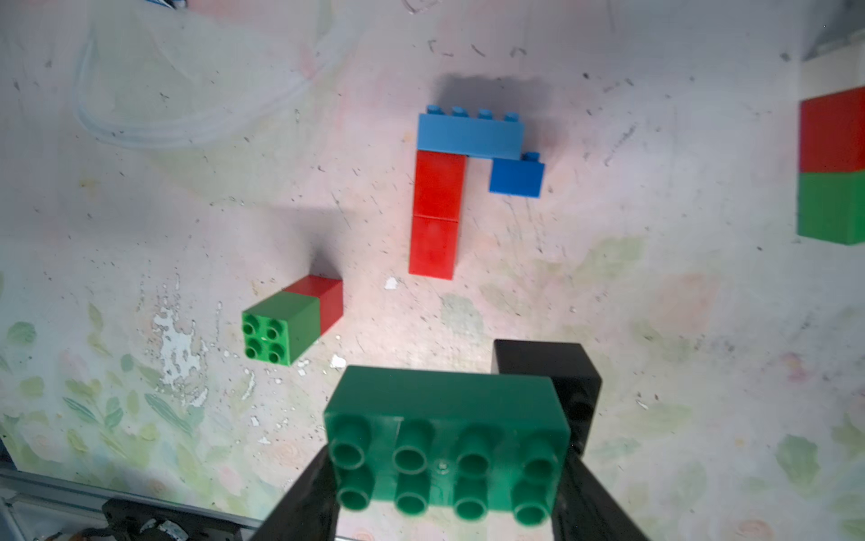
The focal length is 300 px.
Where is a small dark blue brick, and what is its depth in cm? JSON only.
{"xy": [516, 176], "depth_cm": 18.9}
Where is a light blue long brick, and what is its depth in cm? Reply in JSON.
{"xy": [471, 135], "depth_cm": 18.6}
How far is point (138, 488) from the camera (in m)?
0.398
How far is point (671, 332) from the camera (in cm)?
23.2
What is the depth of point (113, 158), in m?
0.273
